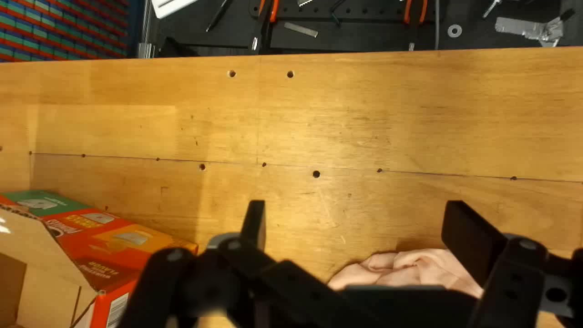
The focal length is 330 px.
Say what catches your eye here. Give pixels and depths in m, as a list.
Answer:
- shirt (410, 266): 0.366 m
- box (119, 242): 0.411 m

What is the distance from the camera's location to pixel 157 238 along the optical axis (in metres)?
0.453

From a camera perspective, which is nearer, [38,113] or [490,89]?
[490,89]

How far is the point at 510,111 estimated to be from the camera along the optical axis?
0.371 meters

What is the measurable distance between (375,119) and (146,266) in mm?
347

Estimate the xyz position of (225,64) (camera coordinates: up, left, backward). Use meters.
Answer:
(0.138, 0.092, -0.452)

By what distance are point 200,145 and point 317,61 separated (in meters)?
0.194

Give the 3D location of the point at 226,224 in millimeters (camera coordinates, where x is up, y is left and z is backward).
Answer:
(-81, 91, -456)

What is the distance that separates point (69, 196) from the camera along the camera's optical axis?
1.698 feet

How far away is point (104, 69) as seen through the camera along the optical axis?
1.630ft

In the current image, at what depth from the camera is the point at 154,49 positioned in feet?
4.586

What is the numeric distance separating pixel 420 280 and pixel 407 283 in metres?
0.014

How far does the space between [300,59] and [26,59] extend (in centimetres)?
94.9

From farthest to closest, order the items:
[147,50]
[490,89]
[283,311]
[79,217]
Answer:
[147,50]
[79,217]
[490,89]
[283,311]

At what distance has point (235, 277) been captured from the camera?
0.349ft

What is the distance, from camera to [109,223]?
1.506 feet

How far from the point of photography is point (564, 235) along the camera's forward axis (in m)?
0.361
